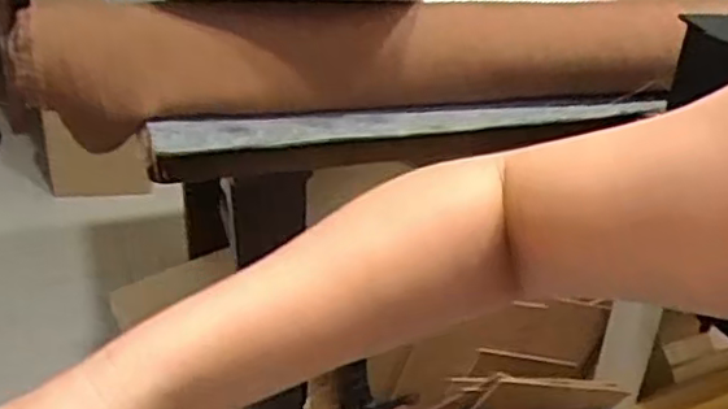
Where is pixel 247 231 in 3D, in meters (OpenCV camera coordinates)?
(-0.151, 0.035, 1.034)

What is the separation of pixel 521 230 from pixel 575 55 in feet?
2.57

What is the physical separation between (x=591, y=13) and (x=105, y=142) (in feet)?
2.09

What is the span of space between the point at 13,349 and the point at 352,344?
1573mm

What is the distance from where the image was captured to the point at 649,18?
1089 millimetres

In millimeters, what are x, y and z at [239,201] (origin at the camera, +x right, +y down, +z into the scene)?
(-156, -3, 1002)

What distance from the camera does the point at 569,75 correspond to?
1033mm

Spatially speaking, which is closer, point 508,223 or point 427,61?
point 508,223

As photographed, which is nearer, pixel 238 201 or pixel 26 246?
pixel 238 201

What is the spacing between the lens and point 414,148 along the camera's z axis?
948mm

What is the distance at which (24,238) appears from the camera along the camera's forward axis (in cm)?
203.7

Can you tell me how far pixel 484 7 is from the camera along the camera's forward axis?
98.3 centimetres

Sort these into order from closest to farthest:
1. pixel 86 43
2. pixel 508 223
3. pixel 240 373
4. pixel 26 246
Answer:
pixel 240 373, pixel 508 223, pixel 86 43, pixel 26 246

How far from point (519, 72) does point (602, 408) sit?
0.50 m

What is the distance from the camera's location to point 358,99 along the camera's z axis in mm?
1026

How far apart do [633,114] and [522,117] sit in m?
0.16

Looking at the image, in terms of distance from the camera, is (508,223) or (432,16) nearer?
(508,223)

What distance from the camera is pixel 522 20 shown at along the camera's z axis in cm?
101.4

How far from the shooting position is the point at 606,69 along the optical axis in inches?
40.78

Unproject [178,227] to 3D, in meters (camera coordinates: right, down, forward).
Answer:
(-0.478, 0.061, 2.066)

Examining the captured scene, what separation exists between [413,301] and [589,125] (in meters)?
0.71

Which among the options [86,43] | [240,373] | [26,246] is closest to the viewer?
[240,373]

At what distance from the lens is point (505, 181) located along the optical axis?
1.263 feet
